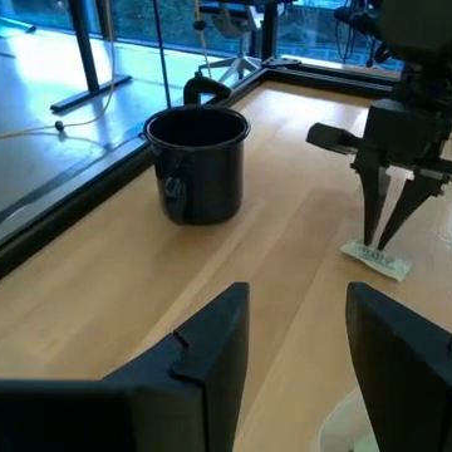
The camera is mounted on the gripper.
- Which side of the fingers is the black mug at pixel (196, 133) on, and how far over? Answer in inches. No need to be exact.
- About 3 in left.
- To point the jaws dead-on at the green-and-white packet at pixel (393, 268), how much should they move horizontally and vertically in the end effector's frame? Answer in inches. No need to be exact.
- The gripper should go 5 in right and 4 in down.
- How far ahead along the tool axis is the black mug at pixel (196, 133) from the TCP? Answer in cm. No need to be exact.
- Around 35 cm forward.
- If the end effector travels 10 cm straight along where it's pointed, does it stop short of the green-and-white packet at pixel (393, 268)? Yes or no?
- Yes
